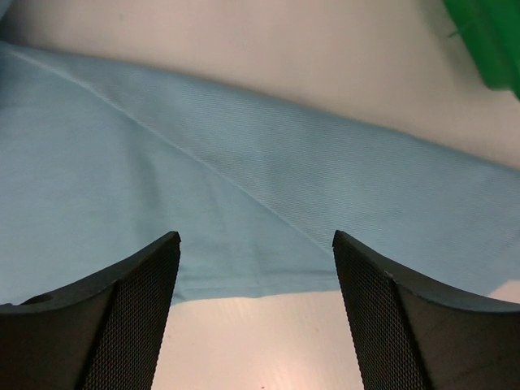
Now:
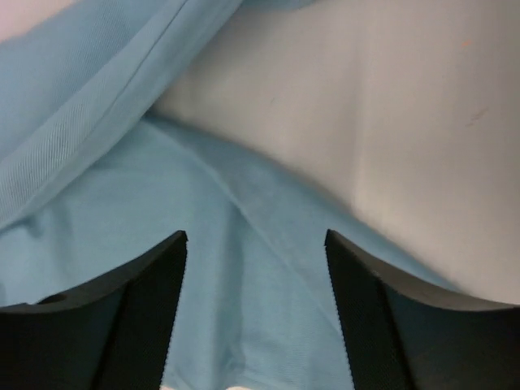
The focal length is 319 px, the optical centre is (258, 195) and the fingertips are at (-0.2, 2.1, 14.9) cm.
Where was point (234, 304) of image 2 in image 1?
[156, 215]
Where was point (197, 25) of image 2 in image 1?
out of view
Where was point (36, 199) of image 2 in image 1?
out of view
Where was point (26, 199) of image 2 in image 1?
out of view
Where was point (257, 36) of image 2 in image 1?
out of view
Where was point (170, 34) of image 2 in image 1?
out of view
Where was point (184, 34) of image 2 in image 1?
out of view
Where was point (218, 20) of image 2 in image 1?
out of view
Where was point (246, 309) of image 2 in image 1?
[177, 220]
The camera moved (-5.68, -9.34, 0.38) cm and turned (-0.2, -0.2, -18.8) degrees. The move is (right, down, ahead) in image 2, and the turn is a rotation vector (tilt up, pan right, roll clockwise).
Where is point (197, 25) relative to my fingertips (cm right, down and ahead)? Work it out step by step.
Same point in image 1: out of view, so can't triangulate
Estimated depth ≈ 20.0 cm
Right of the camera ≈ -3.9 cm
Down from the camera ≈ -10.8 cm
Offset = (right, down, depth) - fingertips = (-3.9, -10.8, 20.0) - (-0.2, 2.1, 14.9) = (-3.7, -12.9, 5.1) cm
Is that point where the fingertips would close? no
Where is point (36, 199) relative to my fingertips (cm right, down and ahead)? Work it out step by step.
Same point in image 1: out of view, so can't triangulate
Estimated depth ≈ 26.1 cm
Right of the camera ≈ -18.5 cm
Down from the camera ≈ 0.3 cm
Offset = (right, down, depth) - fingertips = (-18.5, 0.3, 26.1) - (-0.2, 2.1, 14.9) = (-18.3, -1.8, 11.2) cm
Is that point where the fingertips would close? no
